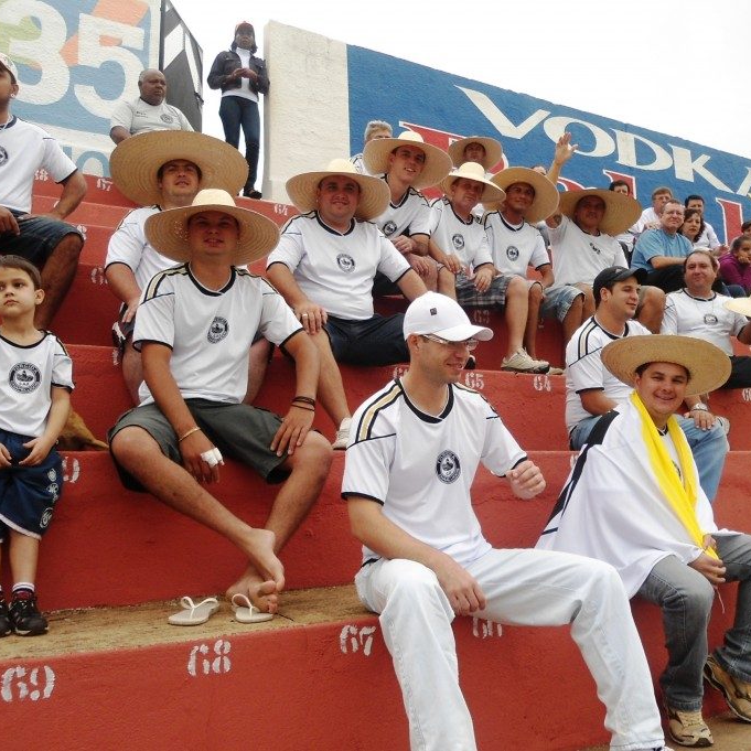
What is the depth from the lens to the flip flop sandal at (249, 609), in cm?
233.8
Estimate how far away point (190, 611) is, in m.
2.31
